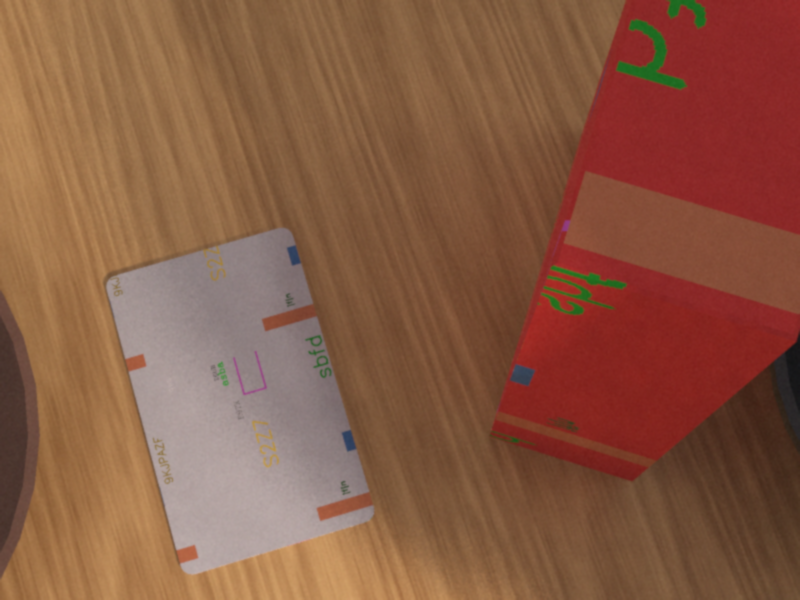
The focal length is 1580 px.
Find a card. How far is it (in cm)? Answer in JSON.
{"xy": [238, 401], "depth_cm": 43.2}
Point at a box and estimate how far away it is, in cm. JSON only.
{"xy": [667, 238], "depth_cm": 25.3}
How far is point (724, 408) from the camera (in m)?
0.43
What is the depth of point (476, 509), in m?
0.43
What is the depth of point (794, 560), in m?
0.42
